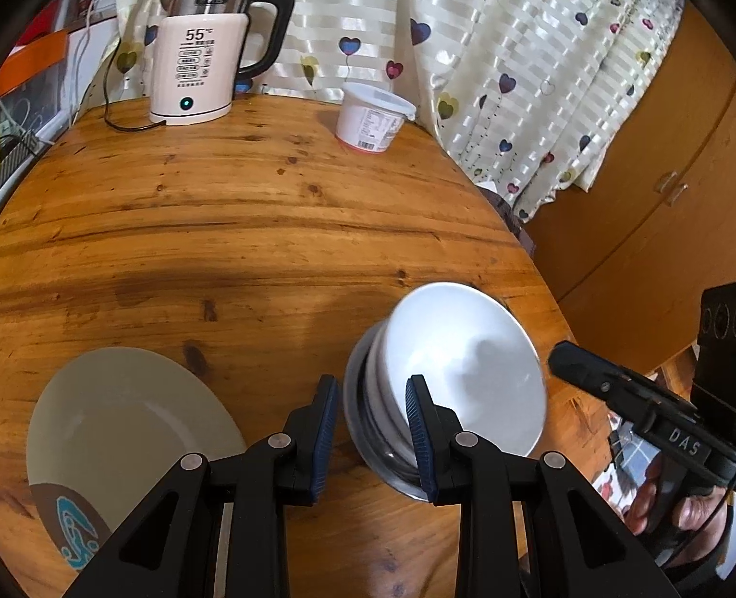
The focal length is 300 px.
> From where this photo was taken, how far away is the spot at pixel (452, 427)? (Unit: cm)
8.4 centimetres
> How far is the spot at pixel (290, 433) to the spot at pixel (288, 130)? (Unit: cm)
43.6 centimetres
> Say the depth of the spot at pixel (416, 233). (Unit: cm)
33.3 centimetres
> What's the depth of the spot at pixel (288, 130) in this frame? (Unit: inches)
15.2 inches
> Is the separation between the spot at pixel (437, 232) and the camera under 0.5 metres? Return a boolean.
true
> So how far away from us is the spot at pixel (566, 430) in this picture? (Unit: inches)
9.6 inches
